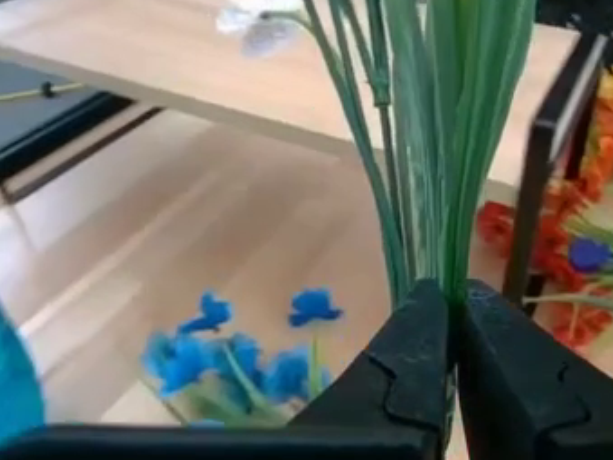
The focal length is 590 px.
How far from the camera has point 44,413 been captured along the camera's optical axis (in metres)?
0.316

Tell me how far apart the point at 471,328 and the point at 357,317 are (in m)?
0.311

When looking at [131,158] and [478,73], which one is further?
[131,158]

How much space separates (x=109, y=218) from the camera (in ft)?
1.587

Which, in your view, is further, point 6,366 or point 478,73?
point 6,366

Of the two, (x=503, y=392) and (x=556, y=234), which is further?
(x=556, y=234)

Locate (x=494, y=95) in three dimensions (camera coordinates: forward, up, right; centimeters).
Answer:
(10.0, 2.4, 3.4)

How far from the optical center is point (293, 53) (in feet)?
1.197

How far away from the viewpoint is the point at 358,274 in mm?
421

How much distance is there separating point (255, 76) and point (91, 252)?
0.201 meters

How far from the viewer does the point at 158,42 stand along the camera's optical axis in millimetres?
380

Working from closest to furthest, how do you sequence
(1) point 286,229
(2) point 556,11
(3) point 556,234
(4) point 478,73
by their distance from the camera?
(4) point 478,73 < (3) point 556,234 < (1) point 286,229 < (2) point 556,11

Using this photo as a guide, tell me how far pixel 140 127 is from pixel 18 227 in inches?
6.37

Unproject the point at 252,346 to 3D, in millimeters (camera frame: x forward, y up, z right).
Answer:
(354, -68, -30)

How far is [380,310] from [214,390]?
121 millimetres

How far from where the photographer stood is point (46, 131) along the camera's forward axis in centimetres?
56.2

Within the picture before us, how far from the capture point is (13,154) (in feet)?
1.746

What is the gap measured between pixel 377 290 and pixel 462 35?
0.319 meters

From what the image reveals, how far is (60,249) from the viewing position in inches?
18.08

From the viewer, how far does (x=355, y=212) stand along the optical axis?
47.4cm

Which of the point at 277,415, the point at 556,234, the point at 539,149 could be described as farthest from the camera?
the point at 556,234

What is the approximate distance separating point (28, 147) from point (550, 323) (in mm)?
459

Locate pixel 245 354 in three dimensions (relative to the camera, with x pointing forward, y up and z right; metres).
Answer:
(0.349, -0.071, -0.034)
